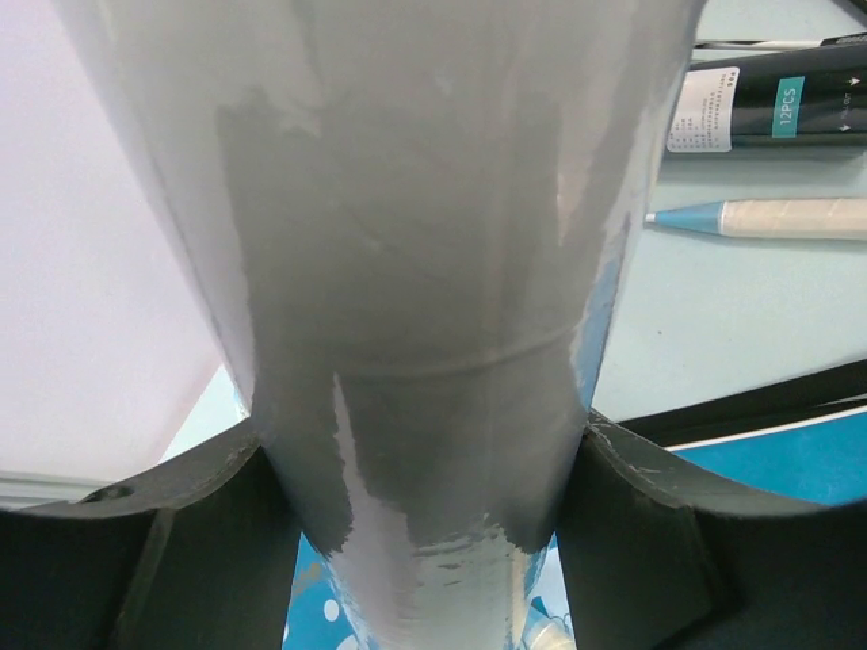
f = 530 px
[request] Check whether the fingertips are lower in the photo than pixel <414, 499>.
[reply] No.
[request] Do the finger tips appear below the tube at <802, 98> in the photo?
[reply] Yes.
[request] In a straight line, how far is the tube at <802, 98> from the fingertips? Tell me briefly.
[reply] 32.7 cm from the fingertips.
